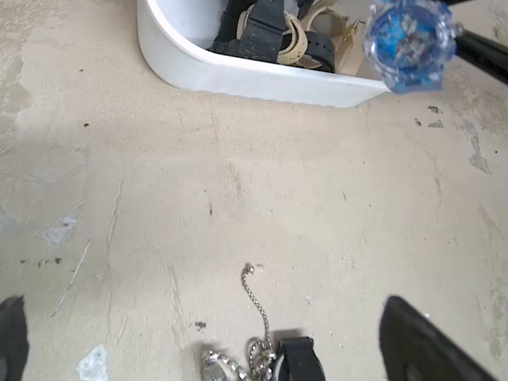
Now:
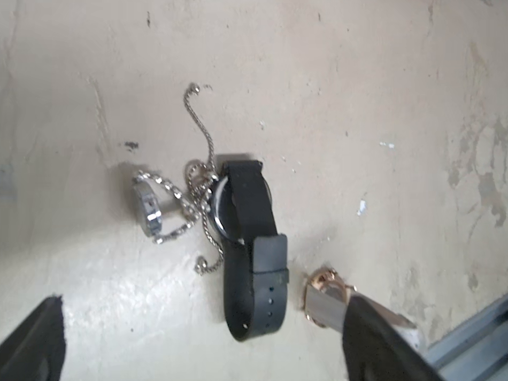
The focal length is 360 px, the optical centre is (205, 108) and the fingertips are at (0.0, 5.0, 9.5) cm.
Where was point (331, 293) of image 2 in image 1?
out of view
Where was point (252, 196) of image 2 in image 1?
[308, 376]
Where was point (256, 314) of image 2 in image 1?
out of view
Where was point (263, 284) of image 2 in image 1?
out of view
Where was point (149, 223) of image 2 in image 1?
out of view
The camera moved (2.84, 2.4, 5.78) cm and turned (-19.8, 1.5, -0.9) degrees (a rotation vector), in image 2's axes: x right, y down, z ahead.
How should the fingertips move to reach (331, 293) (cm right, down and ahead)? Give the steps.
Match in image 1: out of view, so can't triangulate
Depth by eye ~ 22.2 cm
Right of the camera ~ 7.8 cm
Down from the camera ~ 10.7 cm
Offset = (right, down, depth) - fingertips = (7.8, 10.7, 22.2) - (0.0, 5.0, 9.5) = (7.8, 5.7, 12.7) cm
Would the fingertips close on that exact spot? no
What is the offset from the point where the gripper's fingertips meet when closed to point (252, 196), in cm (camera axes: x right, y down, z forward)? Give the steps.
Match in image 1: (308, 376)
Lens distortion: small, but non-square pixels can throw off triangulation
Depth by eye ~ 19.7 cm
Right of the camera ~ 2.5 cm
Down from the camera ~ 4.5 cm
Offset = (right, down, depth) - fingertips = (2.5, 4.5, 19.7) - (0.0, 5.0, 9.5) = (2.5, -0.5, 10.2) cm
Would the fingertips close on that exact spot? no
